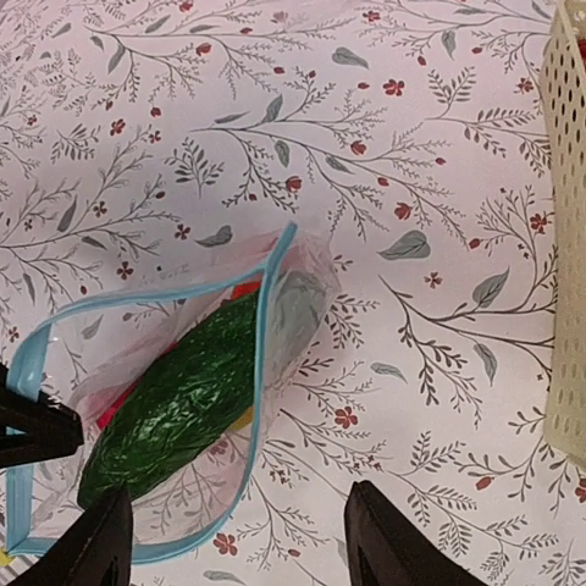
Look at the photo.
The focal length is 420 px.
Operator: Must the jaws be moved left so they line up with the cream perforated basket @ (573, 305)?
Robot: Nope
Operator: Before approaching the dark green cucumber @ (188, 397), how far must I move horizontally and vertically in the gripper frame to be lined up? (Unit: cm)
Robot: You'd move 1.9 centimeters left and 2.3 centimeters down.
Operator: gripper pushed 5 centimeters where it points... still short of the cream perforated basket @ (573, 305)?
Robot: Yep
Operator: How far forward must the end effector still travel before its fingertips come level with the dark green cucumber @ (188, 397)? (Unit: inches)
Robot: 2.8 inches along the approach axis.
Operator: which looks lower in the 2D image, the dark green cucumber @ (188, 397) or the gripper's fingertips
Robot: In the 2D image, the gripper's fingertips appear lower than the dark green cucumber @ (188, 397).
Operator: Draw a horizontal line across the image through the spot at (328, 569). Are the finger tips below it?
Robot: Nope.
